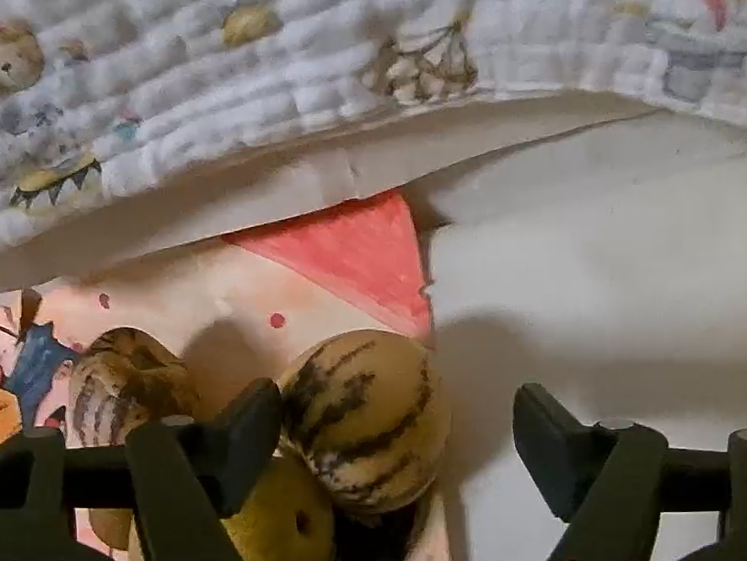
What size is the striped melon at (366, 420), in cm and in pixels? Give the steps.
Actual size ≈ 5.1 cm
Edge pixels: (338, 336), (396, 508)
Size in pixels = sqrt((396 - 338)^2 + (508 - 336)^2) = 182 px
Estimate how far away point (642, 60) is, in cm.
16.1
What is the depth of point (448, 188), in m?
0.241
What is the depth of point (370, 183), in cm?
22.4
